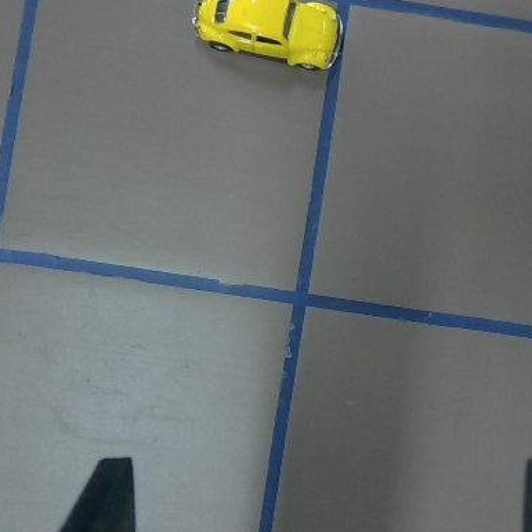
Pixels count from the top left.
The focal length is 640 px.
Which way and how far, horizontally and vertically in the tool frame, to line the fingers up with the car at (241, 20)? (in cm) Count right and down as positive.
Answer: [-3.9, -18.4]
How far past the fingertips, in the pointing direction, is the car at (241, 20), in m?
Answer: 0.324
